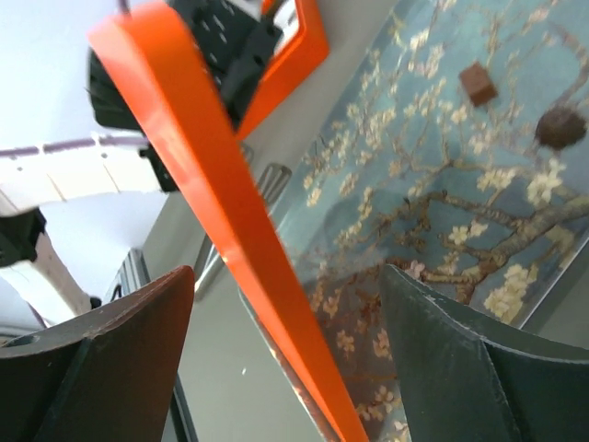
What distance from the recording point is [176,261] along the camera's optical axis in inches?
27.41

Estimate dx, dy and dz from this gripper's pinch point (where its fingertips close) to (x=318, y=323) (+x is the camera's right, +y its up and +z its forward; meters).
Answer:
(0.029, -0.081, 0.217)

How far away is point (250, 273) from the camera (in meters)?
0.153

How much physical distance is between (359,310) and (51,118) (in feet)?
2.531

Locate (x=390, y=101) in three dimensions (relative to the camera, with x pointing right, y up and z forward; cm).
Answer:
(10.6, 13.5, 39.7)

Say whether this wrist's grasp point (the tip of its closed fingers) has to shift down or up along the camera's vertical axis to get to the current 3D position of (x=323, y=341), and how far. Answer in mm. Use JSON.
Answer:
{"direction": "down", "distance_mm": 43}

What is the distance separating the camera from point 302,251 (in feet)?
1.389

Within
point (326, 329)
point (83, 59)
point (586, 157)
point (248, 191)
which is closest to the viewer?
point (248, 191)

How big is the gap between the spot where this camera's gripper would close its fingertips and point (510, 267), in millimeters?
187

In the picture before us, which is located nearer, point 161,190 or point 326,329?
point 326,329

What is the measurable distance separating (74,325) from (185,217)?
0.671 metres

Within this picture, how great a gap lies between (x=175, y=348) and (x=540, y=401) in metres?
0.106

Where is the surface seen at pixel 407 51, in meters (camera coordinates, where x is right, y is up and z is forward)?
(0.128, 0.196, 0.405)

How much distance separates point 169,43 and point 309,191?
13.71 inches

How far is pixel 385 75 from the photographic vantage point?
418 millimetres

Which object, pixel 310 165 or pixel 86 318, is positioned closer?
pixel 86 318

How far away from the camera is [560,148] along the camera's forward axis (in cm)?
25.2

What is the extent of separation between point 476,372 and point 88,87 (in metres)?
0.365

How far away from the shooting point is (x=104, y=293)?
0.968 m

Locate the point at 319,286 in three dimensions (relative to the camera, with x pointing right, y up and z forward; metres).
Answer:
(0.027, -0.067, 0.384)

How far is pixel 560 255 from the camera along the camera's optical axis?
0.762 ft

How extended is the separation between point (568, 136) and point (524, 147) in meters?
0.028

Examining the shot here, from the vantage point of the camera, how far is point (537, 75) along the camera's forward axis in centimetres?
28.2

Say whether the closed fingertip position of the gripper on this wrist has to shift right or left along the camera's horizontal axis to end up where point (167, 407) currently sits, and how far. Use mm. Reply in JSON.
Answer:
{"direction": "left", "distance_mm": 38}

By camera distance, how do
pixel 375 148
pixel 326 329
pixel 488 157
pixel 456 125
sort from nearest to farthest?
pixel 488 157 → pixel 456 125 → pixel 326 329 → pixel 375 148

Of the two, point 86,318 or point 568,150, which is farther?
point 568,150

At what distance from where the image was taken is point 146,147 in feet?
1.256
